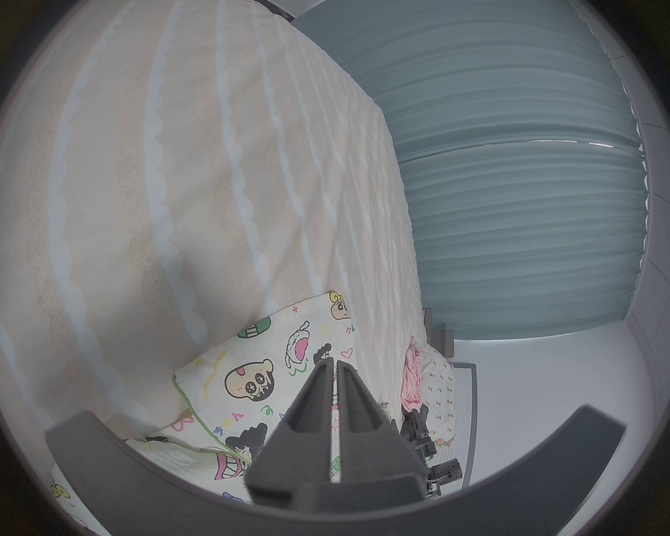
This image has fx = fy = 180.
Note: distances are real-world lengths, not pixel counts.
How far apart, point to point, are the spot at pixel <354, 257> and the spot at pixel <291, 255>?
6.6 inches.
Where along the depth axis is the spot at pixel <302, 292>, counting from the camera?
8.6 inches.
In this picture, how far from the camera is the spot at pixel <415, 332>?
36.0 inches.
